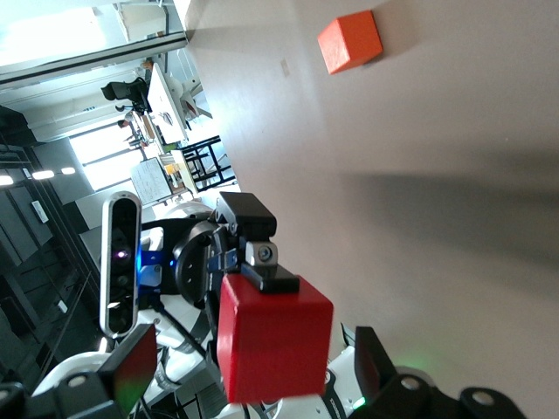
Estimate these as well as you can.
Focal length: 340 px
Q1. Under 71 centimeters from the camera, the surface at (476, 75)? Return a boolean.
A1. True

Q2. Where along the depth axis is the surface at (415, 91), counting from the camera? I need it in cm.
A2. 37.1 centimeters

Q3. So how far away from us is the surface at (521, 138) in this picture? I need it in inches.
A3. 11.4 inches

